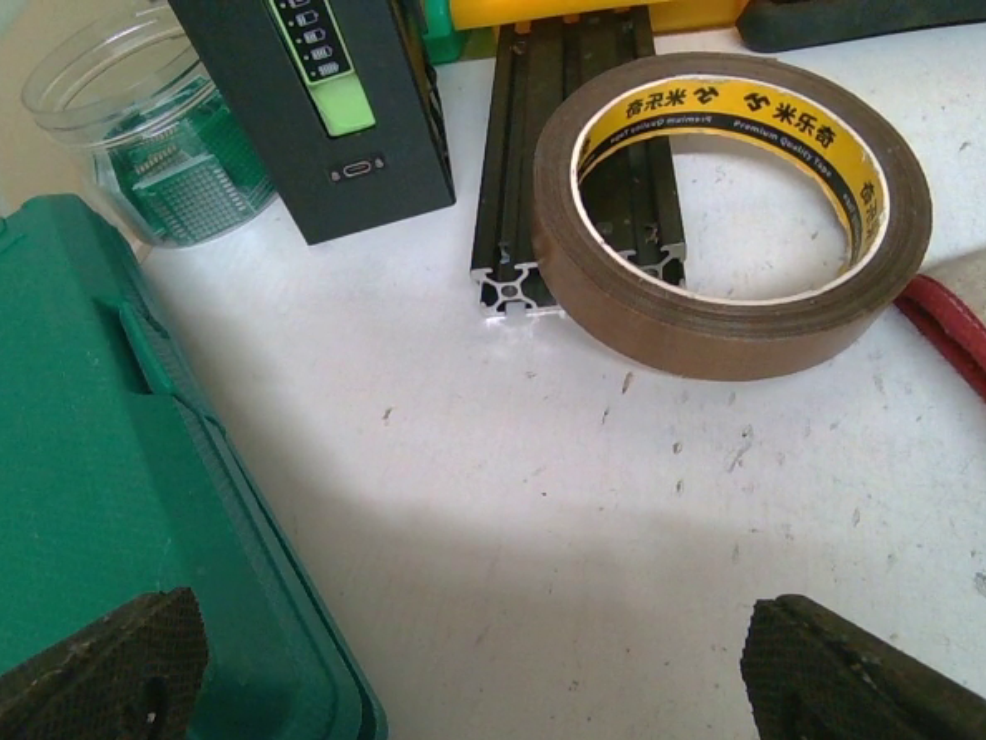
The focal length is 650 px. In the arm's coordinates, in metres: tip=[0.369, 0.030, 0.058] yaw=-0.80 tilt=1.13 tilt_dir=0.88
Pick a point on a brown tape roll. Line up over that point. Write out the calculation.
Brown tape roll: pixel (776, 107)
Where the gripper would land: (538, 713)
Error right in the picture ≈ 0.085 m
Error up in the picture ≈ 0.153 m
Picture right, in the arm's axes = (cos(yaw), sin(yaw)) = (cos(-0.80), sin(-0.80)) = (0.697, -0.717)
Picture up, in the arm's axes = (-sin(yaw), cos(yaw)) = (0.717, 0.697)
Move = error right × picture right + error up × picture up = 0.085 × (0.697, -0.717) + 0.153 × (0.717, 0.697) = (0.169, 0.046) m
Target = tip + move = (0.369, 0.030) + (0.169, 0.046) = (0.538, 0.076) m
Length of the move = √(0.169² + 0.046²) = 0.175 m
Lined up already (within 0.02 m)? 0.175 ≥ 0.02, so no
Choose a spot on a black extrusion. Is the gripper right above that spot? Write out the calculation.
Black extrusion: pixel (543, 62)
Where the gripper would land: (538, 713)
Error right in the picture ≈ 0.020 m
Error up in the picture ≈ 0.220 m
Picture right, in the arm's axes = (cos(yaw), sin(yaw)) = (cos(-0.80), sin(-0.80)) = (0.697, -0.717)
Picture up, in the arm's axes = (-sin(yaw), cos(yaw)) = (0.717, 0.697)
Move = error right × picture right + error up × picture up = 0.020 × (0.697, -0.717) + 0.220 × (0.717, 0.697) = (0.172, 0.139) m
Target = tip + move = (0.369, 0.030) + (0.172, 0.139) = (0.541, 0.169) m
Length of the move = √(0.172² + 0.139²) = 0.221 m
Lined up (within 0.02 m)? 0.221 ≥ 0.02, so no
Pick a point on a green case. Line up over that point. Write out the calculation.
Green case: pixel (93, 488)
Where the gripper would land: (538, 713)
Error right in the picture ≈ -0.085 m
Error up in the picture ≈ 0.038 m
Picture right, in the arm's axes = (cos(yaw), sin(yaw)) = (cos(-0.80), sin(-0.80)) = (0.697, -0.717)
Picture up, in the arm's axes = (-sin(yaw), cos(yaw)) = (0.717, 0.697)
Move = error right × picture right + error up × picture up = -0.085 × (0.697, -0.717) + 0.038 × (0.717, 0.697) = (-0.032, 0.087) m
Target = tip + move = (0.369, 0.030) + (-0.032, 0.087) = (0.337, 0.117) m
Length of the move = √((-0.032)² + 0.087²) = 0.093 m
Lined up already (within 0.02 m)? 0.093 ≥ 0.02, so no
